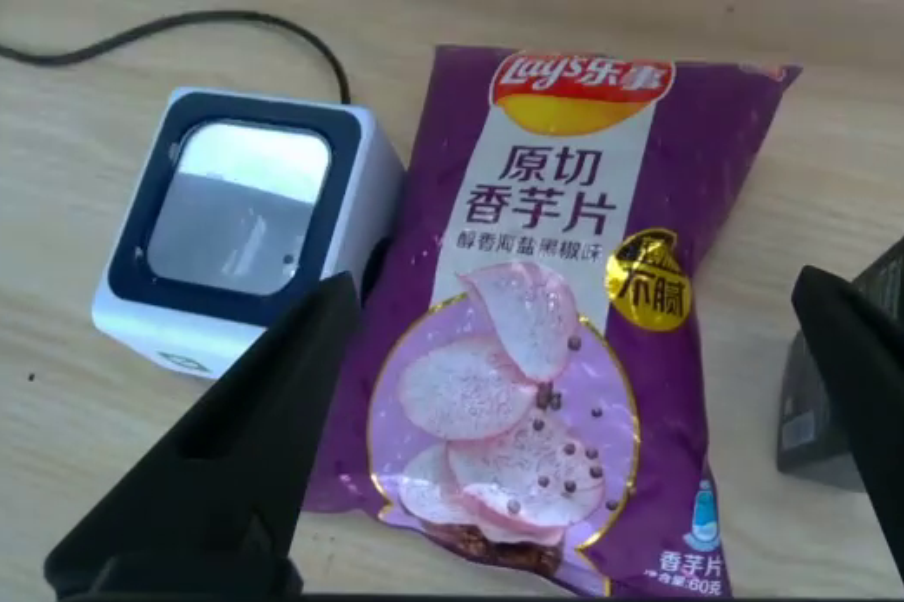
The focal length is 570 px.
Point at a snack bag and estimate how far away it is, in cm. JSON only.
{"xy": [514, 441], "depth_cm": 18.7}
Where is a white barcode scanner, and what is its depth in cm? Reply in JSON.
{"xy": [259, 215], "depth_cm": 22.7}
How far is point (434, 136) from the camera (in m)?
0.241
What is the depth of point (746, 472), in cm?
24.0
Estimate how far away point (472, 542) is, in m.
0.195
